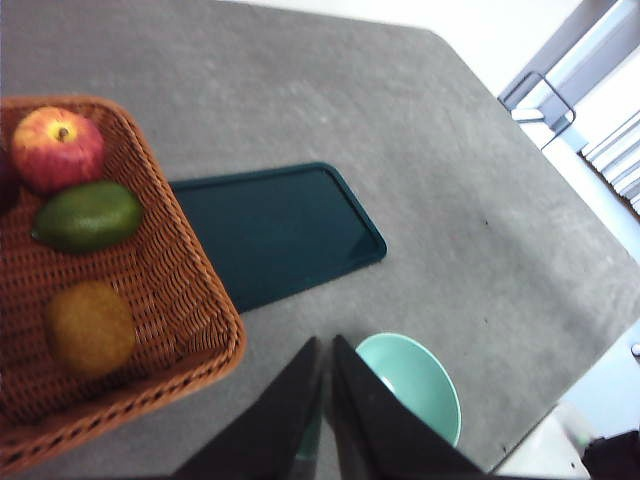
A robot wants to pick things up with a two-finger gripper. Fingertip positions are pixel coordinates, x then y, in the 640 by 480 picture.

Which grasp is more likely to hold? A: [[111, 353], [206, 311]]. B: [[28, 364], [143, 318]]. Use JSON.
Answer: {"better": "B", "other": "finger_hits_object"}

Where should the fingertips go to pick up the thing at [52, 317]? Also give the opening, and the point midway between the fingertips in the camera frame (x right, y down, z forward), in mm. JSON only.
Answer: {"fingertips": [[31, 354], [138, 319]], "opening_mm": 75, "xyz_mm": [-179, 71, 342]}

